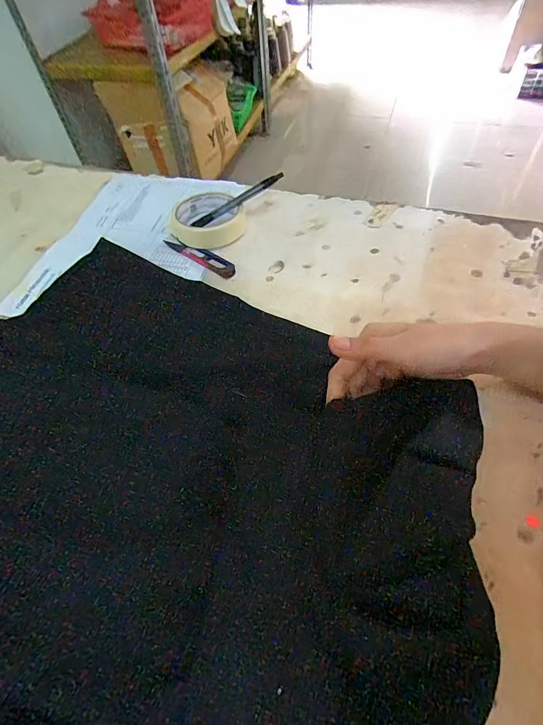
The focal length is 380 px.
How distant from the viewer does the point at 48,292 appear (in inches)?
17.04

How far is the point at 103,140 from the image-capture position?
1.46 m

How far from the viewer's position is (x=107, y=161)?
152.4 cm

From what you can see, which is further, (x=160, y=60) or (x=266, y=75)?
(x=266, y=75)

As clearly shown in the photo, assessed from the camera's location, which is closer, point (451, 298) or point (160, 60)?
point (451, 298)

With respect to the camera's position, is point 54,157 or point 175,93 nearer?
point 175,93

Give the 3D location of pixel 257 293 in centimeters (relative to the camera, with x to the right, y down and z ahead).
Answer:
(-1.5, -7.7, 41.6)

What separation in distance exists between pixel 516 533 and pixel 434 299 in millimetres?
226

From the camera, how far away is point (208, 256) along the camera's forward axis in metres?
0.45

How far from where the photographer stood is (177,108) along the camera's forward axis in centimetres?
135.8

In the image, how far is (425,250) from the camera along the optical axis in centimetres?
43.7

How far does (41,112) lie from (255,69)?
48.13 inches

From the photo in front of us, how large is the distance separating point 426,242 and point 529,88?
2.40 metres

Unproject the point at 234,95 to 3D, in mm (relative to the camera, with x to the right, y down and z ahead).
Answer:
(-176, -1276, 1797)

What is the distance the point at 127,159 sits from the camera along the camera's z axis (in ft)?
5.01

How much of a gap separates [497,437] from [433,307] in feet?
0.47

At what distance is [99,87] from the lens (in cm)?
131.3

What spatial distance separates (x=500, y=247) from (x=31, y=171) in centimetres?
70.0

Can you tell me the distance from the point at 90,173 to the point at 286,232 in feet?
1.19

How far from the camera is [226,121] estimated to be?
1.66 meters

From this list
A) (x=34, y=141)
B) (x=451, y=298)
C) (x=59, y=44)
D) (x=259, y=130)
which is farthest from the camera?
(x=259, y=130)

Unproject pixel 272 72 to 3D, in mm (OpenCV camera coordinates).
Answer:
(8, -1735, 2249)

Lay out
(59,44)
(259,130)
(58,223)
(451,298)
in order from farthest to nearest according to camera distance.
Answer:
1. (259,130)
2. (59,44)
3. (58,223)
4. (451,298)
